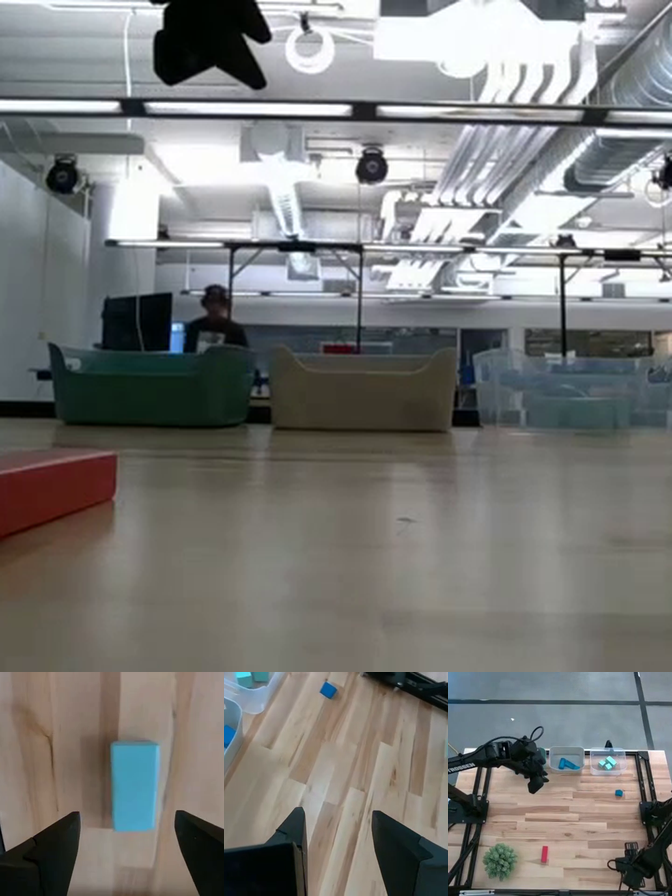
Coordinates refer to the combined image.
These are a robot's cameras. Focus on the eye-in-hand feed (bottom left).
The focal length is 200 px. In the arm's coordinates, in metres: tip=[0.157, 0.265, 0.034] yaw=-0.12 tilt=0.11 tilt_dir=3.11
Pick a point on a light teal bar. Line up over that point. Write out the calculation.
Light teal bar: at (135, 785)
Where the gripper would land: (131, 796)
Gap right in the image ≈ 0.003 m
Gap up in the image ≈ 0.008 m
Image right, in the arm's axes = (cos(yaw), sin(yaw)) = (cos(-0.12), sin(-0.12)) = (0.993, -0.120)
Image up, in the arm's axes = (-sin(yaw), cos(yaw)) = (0.120, 0.993)
Move = gap right · image right + gap up · image up = 0.003 · (0.993, -0.120) + 0.008 · (0.120, 0.993) = (0.004, 0.008) m
New position = tip + move = (0.157, 0.265) + (0.004, 0.008) = (0.161, 0.273) m
Distance to move = √(0.004² + 0.008²) = 0.009 m
Lined up before the move (within 0.02 m)? 0.009 < 0.02, so yes
